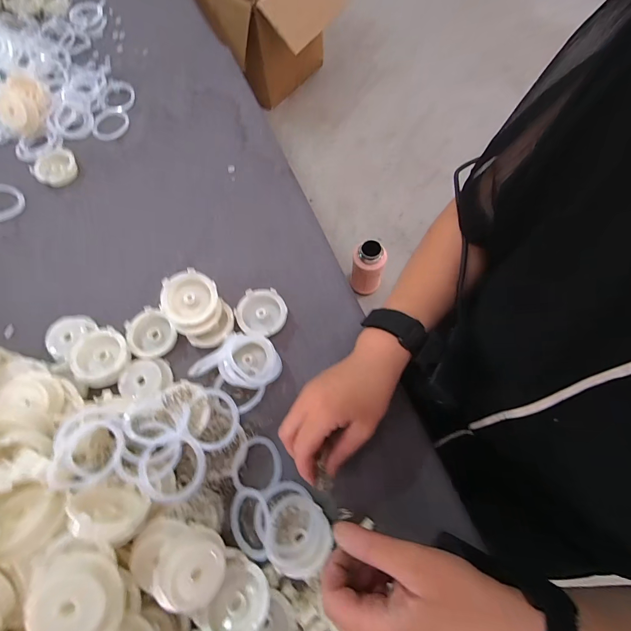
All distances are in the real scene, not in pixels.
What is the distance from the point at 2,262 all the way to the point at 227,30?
1310 millimetres

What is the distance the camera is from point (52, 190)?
1.512 ft

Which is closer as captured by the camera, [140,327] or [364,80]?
[140,327]

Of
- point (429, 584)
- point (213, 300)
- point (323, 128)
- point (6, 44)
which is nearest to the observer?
point (429, 584)

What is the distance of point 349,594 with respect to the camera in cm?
20.6

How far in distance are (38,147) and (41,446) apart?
0.427m

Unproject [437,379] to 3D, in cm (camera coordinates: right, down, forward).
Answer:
(10.4, 5.5, 28.5)

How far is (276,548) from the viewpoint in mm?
282

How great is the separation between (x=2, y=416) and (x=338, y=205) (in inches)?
46.30

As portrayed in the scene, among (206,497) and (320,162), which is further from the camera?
(320,162)

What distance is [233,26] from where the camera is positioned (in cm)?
126.5

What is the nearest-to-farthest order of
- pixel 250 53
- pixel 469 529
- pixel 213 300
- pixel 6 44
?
pixel 469 529
pixel 213 300
pixel 6 44
pixel 250 53

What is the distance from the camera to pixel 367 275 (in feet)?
3.614

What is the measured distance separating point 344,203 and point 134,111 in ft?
2.900

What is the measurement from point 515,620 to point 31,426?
39.0 cm

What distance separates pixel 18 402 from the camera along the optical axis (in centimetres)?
30.4

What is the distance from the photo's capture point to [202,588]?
252 millimetres

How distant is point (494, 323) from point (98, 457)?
0.378 meters

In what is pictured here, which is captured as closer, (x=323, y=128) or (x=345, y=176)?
(x=345, y=176)

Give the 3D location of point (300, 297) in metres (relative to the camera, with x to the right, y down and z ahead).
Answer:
(-0.018, -0.021, 0.386)

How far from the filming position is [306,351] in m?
0.361

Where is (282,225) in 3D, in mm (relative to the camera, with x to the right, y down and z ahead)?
(-44, -119, 442)

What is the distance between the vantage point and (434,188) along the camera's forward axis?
126.9cm
